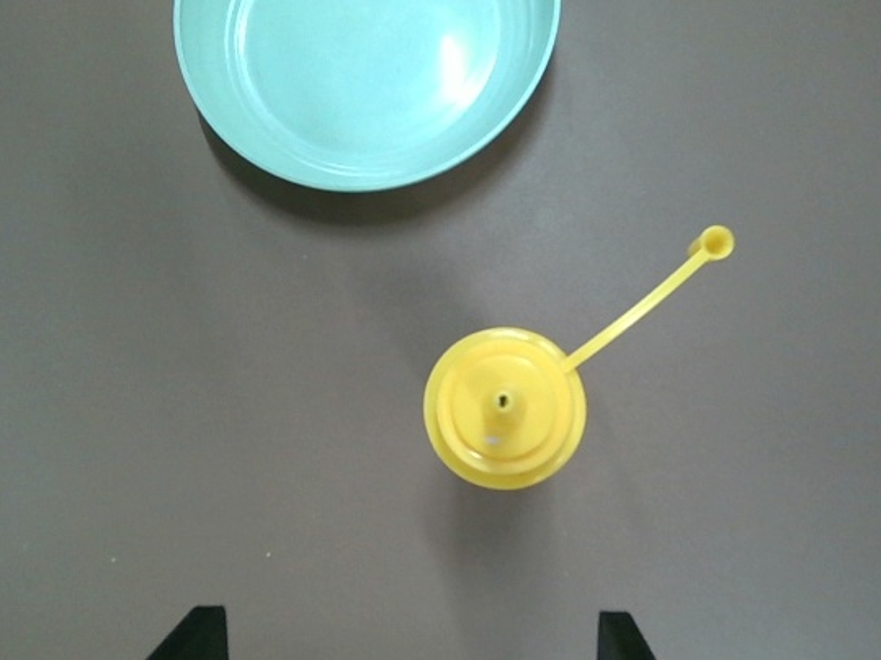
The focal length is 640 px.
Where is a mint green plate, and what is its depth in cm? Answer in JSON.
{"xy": [337, 93], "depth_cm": 33.7}
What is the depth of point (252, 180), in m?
0.342
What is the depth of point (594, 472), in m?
0.315
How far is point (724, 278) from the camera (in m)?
0.320
